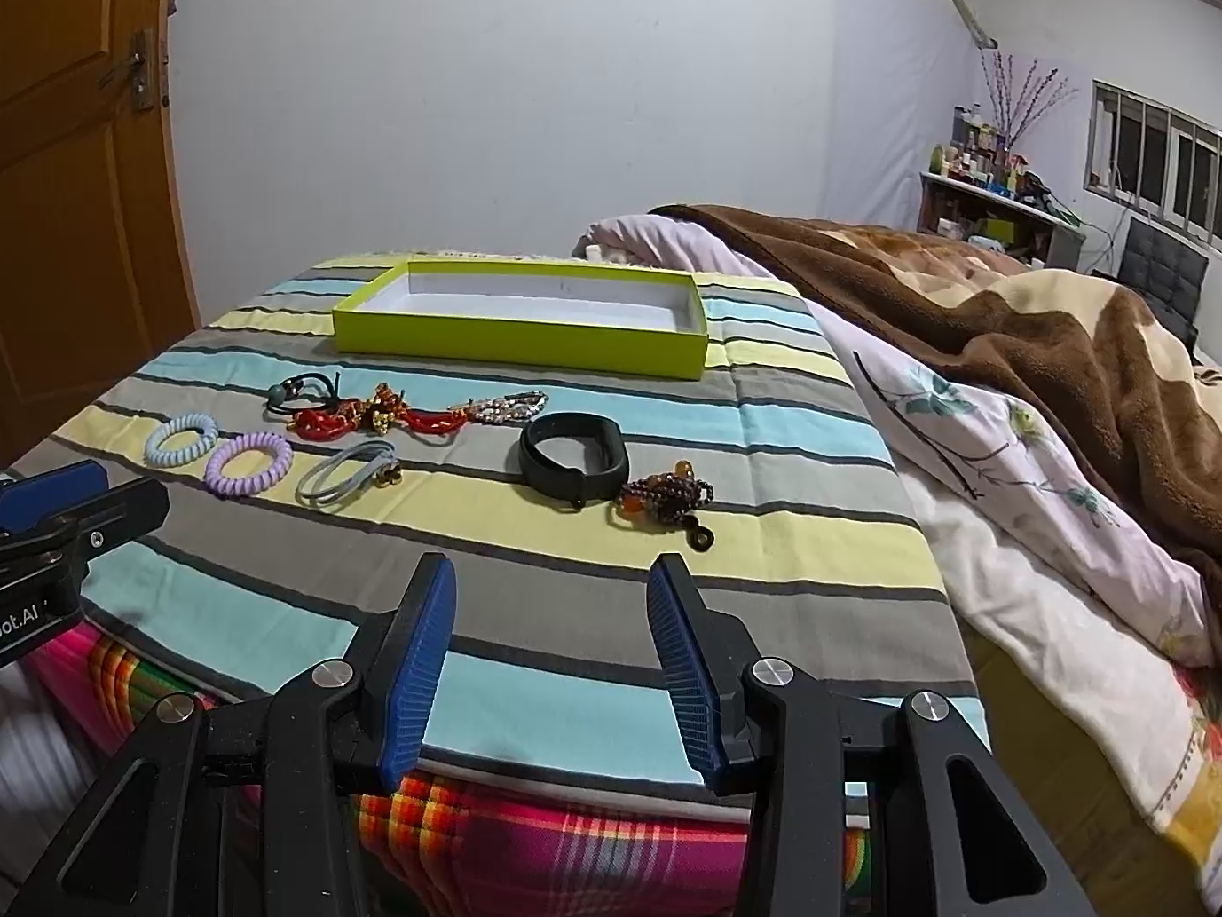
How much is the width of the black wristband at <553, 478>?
The black wristband at <553, 478> is roughly 0.052m across.
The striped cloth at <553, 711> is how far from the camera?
The striped cloth at <553, 711> sits 0.162m from the camera.
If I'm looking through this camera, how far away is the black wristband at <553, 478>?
Relative to the camera, the black wristband at <553, 478> sits at a depth of 0.256m.
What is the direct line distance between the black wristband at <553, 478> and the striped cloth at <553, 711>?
As the crow flies, the black wristband at <553, 478> to the striped cloth at <553, 711> is 0.116m.
